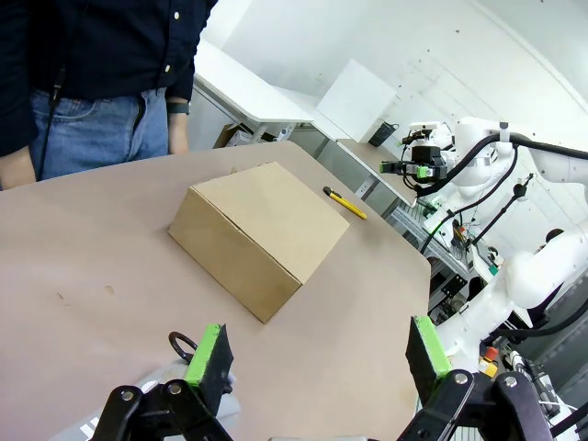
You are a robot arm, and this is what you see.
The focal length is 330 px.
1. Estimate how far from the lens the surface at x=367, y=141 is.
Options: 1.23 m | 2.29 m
2.29 m
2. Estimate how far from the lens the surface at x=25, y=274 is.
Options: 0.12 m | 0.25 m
0.25 m
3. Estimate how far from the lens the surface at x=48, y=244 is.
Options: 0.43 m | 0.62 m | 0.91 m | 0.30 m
0.30 m
